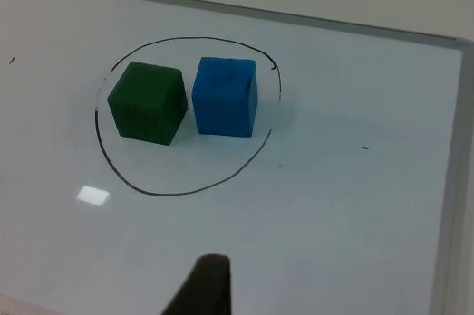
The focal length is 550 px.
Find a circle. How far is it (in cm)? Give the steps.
Position in the image: (198, 161)
Edges: (95, 116), (275, 116)
Size in pixels = 275 − 95 = 180 px
True size ≈ 17.0 cm
Distance = focal length × true size / size in pixels = 550 × 17.0 / 180 = 51.9 cm
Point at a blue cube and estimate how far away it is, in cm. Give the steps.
Position in the image: (224, 93)
Edges: (222, 135), (227, 58)
Size in pixels = √((227 − 222)² + (135 − 58)²) = 77 px
True size ≈ 6.8 cm
Distance = focal length × true size / size in pixels = 550 × 6.8 / 77 = 48.6 cm
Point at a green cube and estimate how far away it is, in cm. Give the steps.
Position in the image: (148, 101)
Edges: (109, 95), (186, 109)
Size in pixels = √((186 − 109)² + (109 − 95)²) = 78 px
True size ≈ 7.1 cm
Distance = focal length × true size / size in pixels = 550 × 7.1 / 78 = 50.1 cm
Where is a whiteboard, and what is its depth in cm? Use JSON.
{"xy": [329, 208], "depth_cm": 44.0}
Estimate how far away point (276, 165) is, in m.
0.471
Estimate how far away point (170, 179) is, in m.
0.467
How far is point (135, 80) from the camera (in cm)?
47.4
